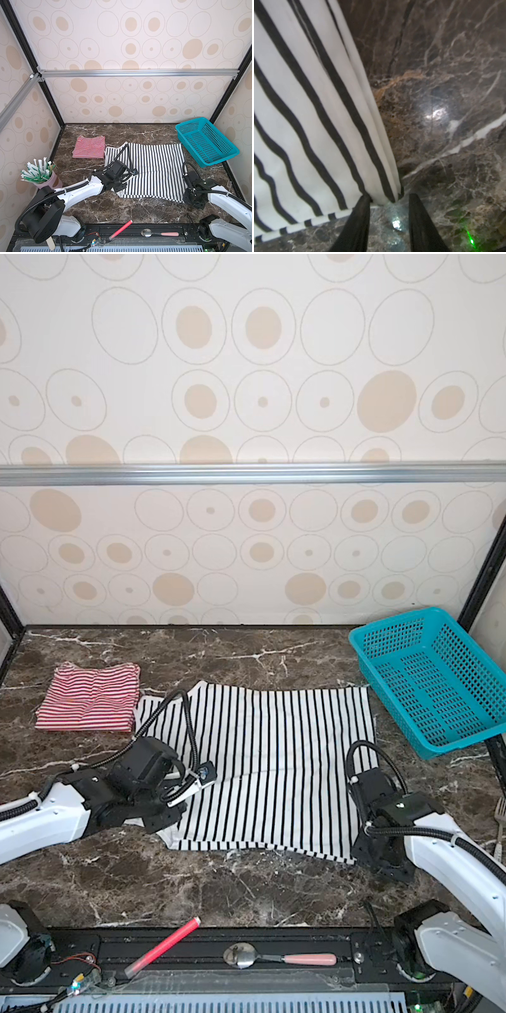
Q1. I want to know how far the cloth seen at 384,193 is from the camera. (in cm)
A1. approx. 10.3 cm

